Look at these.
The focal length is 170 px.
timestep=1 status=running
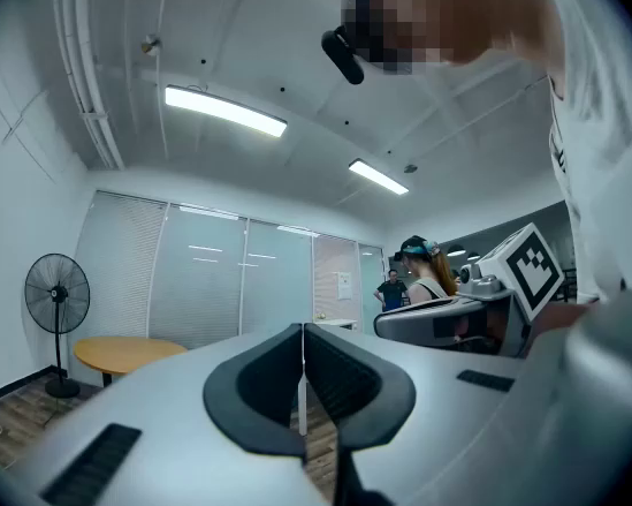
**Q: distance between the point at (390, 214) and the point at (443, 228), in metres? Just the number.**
1.34

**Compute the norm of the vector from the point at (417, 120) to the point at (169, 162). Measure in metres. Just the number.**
3.83

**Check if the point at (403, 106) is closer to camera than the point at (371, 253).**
yes

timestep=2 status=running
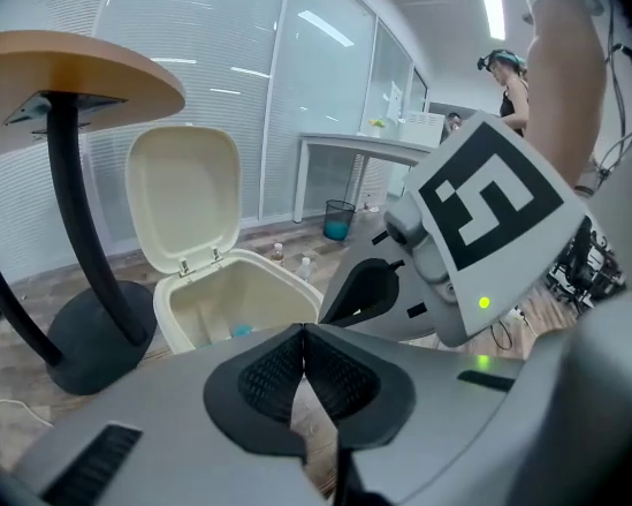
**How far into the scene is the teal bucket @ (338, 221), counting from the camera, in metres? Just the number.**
1.40

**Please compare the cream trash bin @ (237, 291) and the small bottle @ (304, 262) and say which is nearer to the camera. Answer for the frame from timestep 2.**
cream trash bin

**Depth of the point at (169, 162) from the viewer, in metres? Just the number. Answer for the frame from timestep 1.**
1.82

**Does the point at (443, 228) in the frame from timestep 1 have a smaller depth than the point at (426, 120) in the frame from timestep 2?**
no

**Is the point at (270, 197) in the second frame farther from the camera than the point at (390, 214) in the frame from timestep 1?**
no

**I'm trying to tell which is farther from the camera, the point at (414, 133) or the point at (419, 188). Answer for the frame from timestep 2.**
point at (414, 133)

